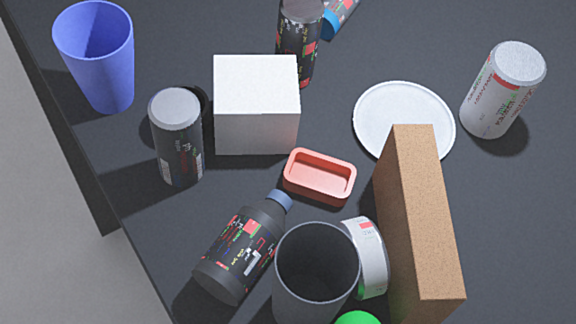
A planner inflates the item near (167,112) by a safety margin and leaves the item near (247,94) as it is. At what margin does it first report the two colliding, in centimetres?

1.8 cm

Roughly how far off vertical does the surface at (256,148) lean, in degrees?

0°

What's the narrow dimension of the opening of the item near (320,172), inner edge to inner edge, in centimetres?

3.7 cm

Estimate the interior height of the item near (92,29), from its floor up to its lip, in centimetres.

12.4 cm

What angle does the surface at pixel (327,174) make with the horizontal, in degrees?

1°

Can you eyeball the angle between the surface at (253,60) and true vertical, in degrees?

90°

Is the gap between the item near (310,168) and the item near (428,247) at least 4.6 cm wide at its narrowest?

no

